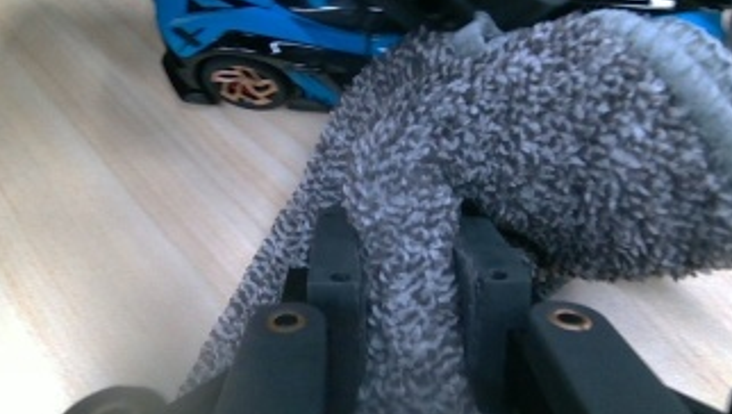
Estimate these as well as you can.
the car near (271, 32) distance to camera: 12 cm.
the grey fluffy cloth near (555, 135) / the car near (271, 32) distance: 7 cm.
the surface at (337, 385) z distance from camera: 7 cm.
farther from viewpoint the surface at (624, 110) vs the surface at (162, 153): The surface at (162, 153).
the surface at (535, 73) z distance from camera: 7 cm.
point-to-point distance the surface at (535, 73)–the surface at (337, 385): 5 cm.
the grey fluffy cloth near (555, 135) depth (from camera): 7 cm.
